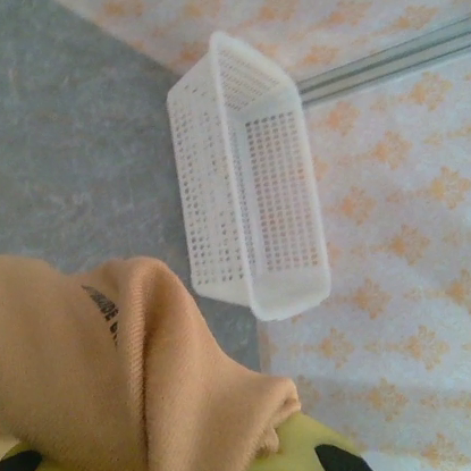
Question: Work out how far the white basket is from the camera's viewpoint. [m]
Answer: about 0.719m

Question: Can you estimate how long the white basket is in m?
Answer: about 0.343m

